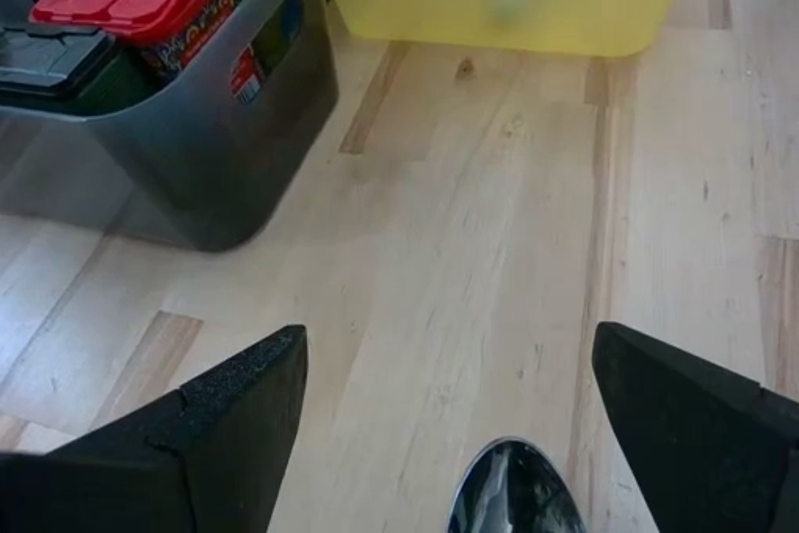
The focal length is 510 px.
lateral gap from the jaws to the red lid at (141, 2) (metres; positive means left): 0.102
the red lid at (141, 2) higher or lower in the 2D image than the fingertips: higher
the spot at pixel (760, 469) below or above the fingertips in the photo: below
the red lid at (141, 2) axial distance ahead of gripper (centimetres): 9.7
